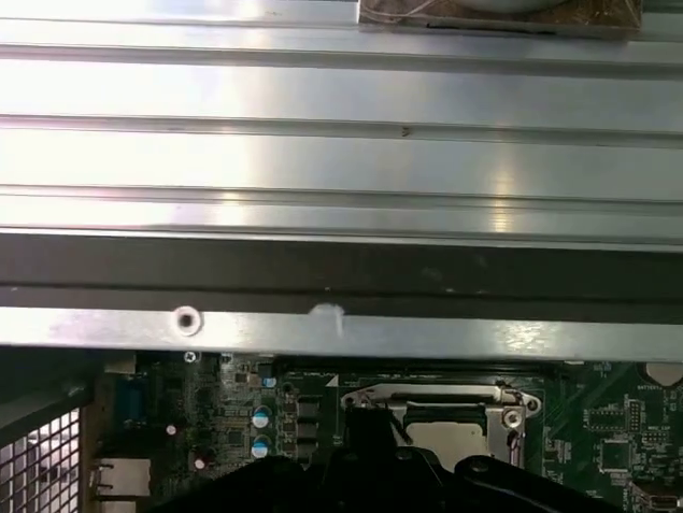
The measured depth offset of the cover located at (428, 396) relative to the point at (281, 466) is 10.8 centimetres.
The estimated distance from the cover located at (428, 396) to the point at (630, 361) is 15.5 centimetres.
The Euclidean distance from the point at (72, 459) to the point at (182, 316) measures 15.5 centimetres.
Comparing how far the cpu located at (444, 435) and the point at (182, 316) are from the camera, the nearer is the point at (182, 316).
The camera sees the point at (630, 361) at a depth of 7.1 centimetres.
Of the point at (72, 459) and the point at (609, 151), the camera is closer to the point at (72, 459).
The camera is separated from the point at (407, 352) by 7.0 centimetres.
